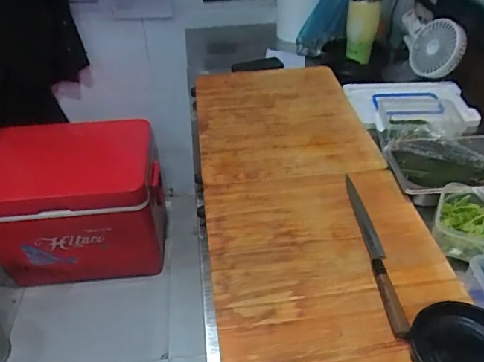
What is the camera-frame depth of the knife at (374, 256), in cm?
70.0
